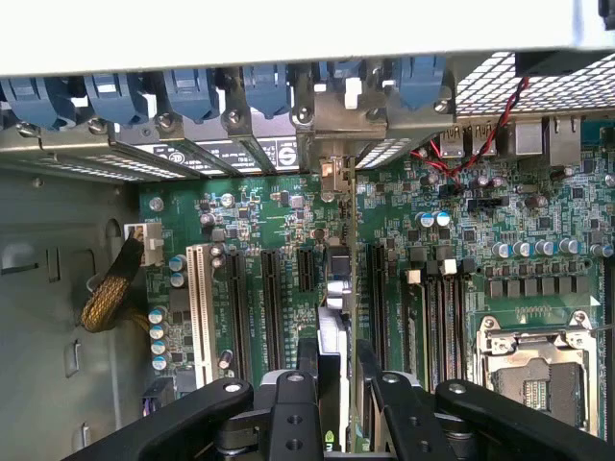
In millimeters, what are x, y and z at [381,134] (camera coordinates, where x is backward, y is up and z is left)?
(-117, 31, -23)

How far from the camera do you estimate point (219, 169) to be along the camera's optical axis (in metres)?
0.188

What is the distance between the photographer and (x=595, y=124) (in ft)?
0.686

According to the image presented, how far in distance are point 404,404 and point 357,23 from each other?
89 mm

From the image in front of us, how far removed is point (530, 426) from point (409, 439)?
0.104ft

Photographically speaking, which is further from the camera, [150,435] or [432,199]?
[432,199]

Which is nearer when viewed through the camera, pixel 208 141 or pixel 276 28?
pixel 276 28

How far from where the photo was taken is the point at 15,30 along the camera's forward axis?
6.8 cm

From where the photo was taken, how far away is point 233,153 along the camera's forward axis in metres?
0.144

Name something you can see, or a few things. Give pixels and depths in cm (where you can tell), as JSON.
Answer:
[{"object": "silver end bracket", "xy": [332, 174]}, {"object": "green mainboard", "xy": [461, 239], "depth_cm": 22.3}]

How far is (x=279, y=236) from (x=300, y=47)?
6.12 inches

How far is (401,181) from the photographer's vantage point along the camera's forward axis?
220 mm

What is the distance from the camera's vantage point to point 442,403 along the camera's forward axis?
0.105 m

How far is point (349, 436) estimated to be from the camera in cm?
16.1

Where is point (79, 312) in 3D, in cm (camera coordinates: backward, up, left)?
(-17.0, -3.5, 10.3)

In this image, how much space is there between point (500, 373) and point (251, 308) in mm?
154

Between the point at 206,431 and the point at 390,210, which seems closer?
the point at 206,431

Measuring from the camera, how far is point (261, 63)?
71mm
